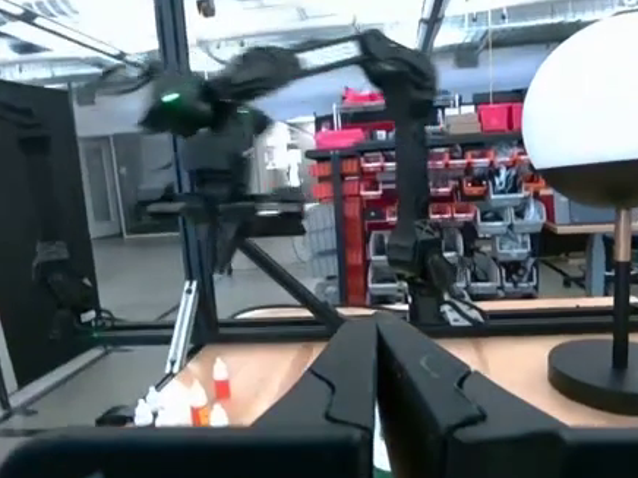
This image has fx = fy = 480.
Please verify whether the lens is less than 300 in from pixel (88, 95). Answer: Yes
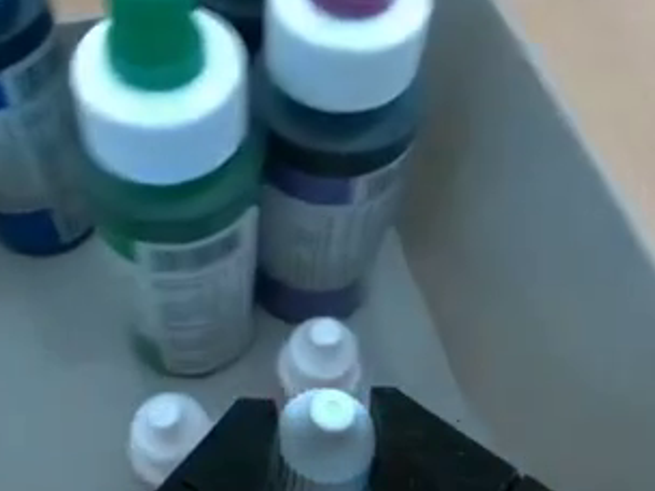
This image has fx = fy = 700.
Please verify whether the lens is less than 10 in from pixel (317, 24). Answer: Yes
